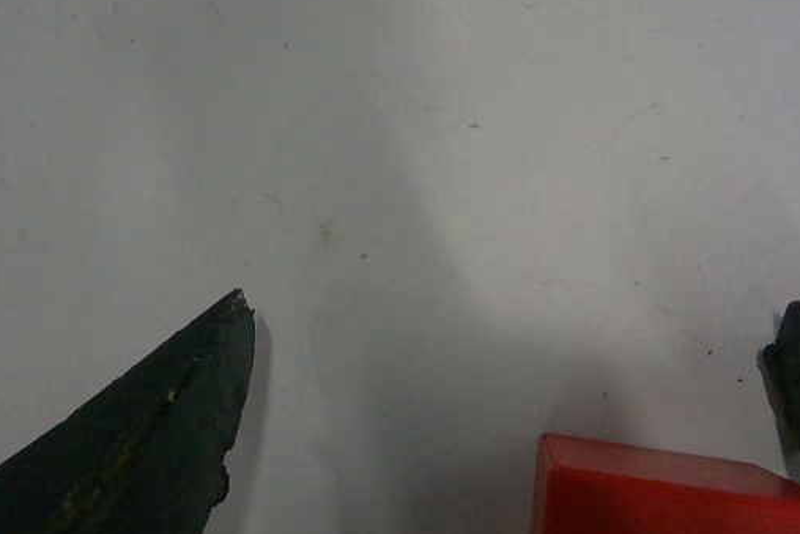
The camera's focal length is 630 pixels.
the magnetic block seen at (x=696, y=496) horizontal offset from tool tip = right 1.8 centimeters
